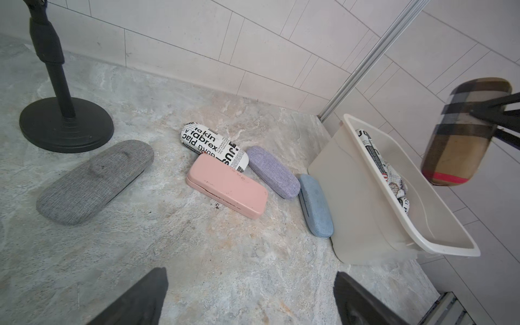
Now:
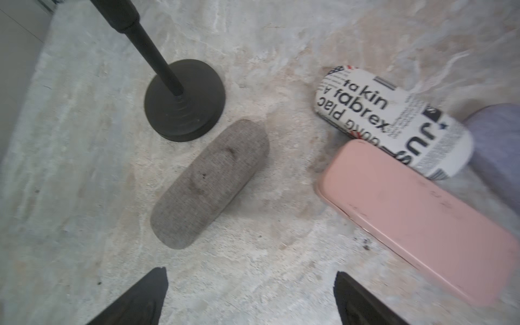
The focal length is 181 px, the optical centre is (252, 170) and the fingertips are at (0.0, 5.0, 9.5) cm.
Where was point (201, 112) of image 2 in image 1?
[92, 132]
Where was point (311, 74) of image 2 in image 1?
[177, 126]
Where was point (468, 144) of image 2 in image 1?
[246, 157]
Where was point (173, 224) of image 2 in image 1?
[70, 199]
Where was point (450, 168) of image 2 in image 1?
[242, 166]
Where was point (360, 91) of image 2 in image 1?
[202, 133]
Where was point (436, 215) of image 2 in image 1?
[240, 182]
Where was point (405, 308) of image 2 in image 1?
[238, 231]
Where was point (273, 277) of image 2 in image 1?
[162, 235]
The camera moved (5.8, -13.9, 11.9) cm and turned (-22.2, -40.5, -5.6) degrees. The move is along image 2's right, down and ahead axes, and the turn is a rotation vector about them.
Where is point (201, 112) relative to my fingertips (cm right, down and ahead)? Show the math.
In image 1: (92, 132)
Lens distortion: small
Without the rotation = (92, 132) rotated by (22.2, 40.5, 5.6) degrees = (247, 60)
Parallax in y = 60 - 112 = -52 px
Pixels from centre = 60 - 170 = -110 px
Depth = (focal length · move down - pixels from centre · move ahead) / parallax = (181 · (-13.9) - (-110) · 11.9) / (-52) = (-2515.9 - (-1309)) / (-52) = -1206.9 / (-52) = 23.2 cm
Right of the camera ≈ -6.7 cm
Down from the camera ≈ -7.0 cm
From the fingertips = (right, down, depth) - fingertips = (-6.7, -7.0, 23.2) - (0.0, 5.0, 9.5) = (-6.7, -12.0, 13.7) cm
Would the fingertips close on that exact spot? no
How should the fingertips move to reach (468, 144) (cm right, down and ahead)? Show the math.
In image 1: (246, 157)
Lens distortion: small
Without the rotation = (246, 157) rotated by (22.2, 40.5, 5.6) degrees = (416, 68)
Parallax in y = 68 - 144 = -76 px
Pixels from centre = 68 - 170 = -102 px
Depth = (focal length · move down - pixels from centre · move ahead) / parallax = (181 · (-13.9) - (-102) · 11.9) / (-76) = (-2515.9 - (-1213.8)) / (-76) = -1302.1 / (-76) = 17.1 cm
Right of the camera ≈ 20.4 cm
Down from the camera ≈ -2.3 cm
From the fingertips = (right, down, depth) - fingertips = (20.4, -2.3, 17.1) - (0.0, 5.0, 9.5) = (20.4, -7.3, 7.6) cm
Would the fingertips close on that exact spot? no
